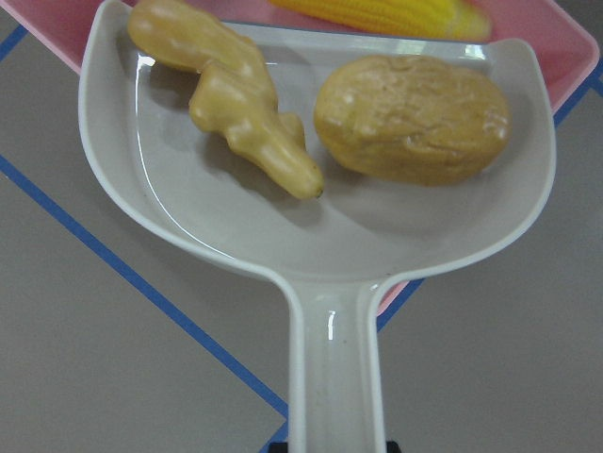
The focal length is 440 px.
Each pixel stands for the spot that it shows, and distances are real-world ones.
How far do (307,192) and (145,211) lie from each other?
0.077m

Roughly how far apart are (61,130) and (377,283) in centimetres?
33.4

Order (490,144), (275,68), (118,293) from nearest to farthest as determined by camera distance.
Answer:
(490,144)
(275,68)
(118,293)

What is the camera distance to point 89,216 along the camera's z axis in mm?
373

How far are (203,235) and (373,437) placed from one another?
11.9cm

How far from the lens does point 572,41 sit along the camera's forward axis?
0.965 ft

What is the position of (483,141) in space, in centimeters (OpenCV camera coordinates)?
(8.9, -4.3, 21.4)

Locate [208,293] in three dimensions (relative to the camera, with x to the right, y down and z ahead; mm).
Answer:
(-80, 55, 377)

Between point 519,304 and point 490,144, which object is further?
point 519,304

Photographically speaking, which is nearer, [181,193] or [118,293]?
[181,193]

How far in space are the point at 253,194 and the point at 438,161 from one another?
0.096 metres

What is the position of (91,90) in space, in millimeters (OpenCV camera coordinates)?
(-92, -60, 191)

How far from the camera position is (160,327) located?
0.375m

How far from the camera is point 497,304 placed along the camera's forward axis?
0.386m

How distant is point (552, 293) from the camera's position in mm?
388

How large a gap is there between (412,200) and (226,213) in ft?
0.323

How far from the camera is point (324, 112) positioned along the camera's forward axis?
22.4 cm

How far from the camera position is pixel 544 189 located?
194 millimetres

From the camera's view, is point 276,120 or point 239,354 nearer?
point 276,120

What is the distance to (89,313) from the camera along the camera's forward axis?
37.3 centimetres

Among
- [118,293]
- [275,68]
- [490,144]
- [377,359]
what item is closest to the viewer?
[377,359]

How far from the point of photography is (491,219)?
0.209m

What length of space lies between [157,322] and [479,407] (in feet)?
0.949
